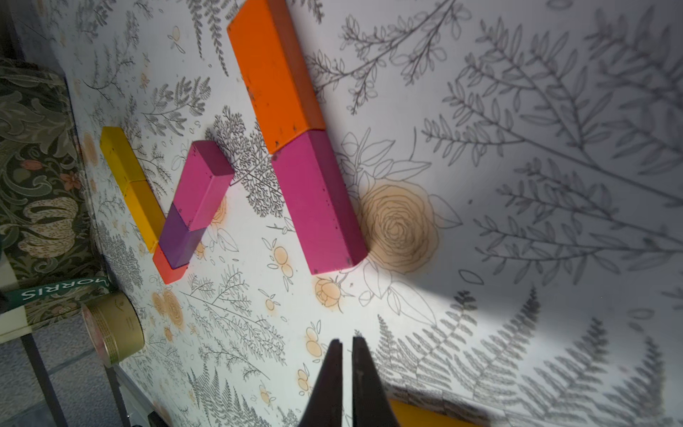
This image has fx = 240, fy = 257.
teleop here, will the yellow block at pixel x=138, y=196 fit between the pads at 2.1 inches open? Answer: Yep
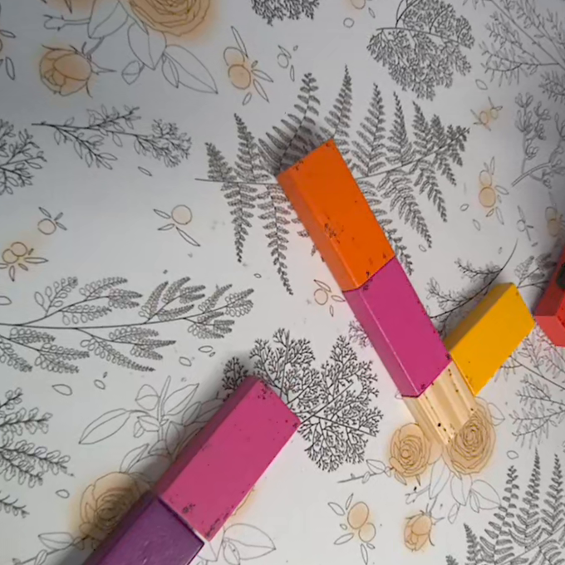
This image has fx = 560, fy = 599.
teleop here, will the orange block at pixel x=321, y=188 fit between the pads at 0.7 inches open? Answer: Nope
